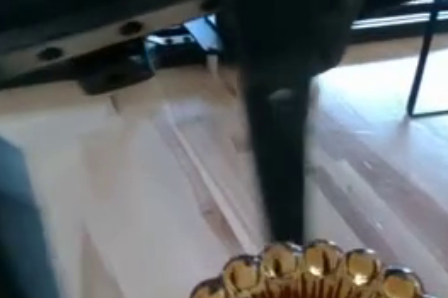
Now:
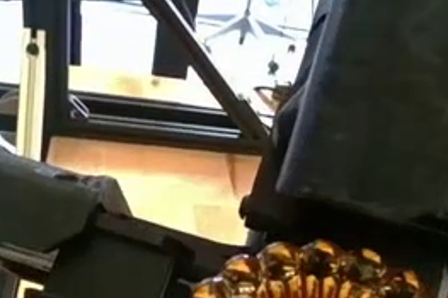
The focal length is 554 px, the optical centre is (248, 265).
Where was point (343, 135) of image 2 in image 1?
moved
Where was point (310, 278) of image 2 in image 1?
moved
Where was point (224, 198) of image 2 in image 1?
[106, 121]
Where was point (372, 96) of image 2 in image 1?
moved
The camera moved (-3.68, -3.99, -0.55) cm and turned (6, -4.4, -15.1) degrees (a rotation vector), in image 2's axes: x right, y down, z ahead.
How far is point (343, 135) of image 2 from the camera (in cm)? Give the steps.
Match in image 1: it moved, so can't triangulate
Depth ≈ 7.0 cm
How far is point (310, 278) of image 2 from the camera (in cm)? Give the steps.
Match in image 1: it moved, so can't triangulate
Depth ≈ 7.0 cm
